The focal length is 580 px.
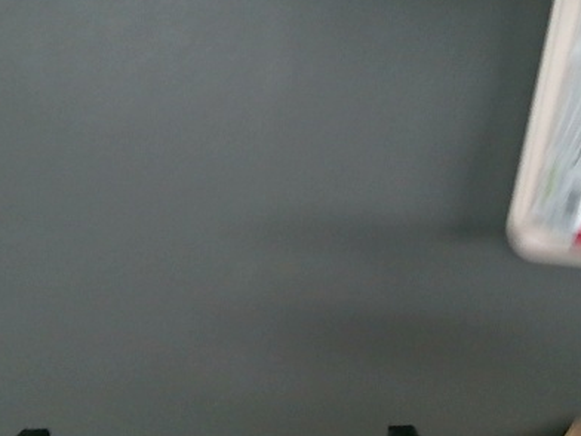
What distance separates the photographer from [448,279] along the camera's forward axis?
1.788ft

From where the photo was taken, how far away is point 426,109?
1.678 feet

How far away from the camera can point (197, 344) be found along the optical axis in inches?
21.71

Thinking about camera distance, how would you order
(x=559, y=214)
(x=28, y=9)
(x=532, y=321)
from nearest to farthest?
(x=28, y=9) → (x=559, y=214) → (x=532, y=321)

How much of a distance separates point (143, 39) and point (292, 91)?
13.5 cm

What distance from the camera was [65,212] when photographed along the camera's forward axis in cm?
52.0

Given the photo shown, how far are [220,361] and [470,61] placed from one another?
35.6 cm

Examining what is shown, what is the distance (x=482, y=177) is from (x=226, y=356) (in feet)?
0.96

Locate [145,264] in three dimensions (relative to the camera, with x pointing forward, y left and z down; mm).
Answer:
(533, 136, 44)

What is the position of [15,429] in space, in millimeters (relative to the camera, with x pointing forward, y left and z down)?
(565, 284, 218)

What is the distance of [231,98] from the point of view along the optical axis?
1.652ft

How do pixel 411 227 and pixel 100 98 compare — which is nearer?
pixel 100 98

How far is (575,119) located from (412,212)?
0.15m

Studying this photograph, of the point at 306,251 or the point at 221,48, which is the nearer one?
the point at 221,48

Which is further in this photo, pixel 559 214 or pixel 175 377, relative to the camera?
pixel 175 377

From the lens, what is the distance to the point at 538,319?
21.88 inches

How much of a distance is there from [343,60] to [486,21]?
123mm

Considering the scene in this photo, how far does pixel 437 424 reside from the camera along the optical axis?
57.7 cm

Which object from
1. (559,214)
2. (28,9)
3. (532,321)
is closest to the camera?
(28,9)

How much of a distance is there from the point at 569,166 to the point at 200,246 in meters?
0.33

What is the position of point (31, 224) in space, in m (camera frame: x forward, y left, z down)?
(0.522, 0.241, 0.006)

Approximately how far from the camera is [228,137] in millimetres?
510

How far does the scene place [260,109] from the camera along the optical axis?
50.6 cm
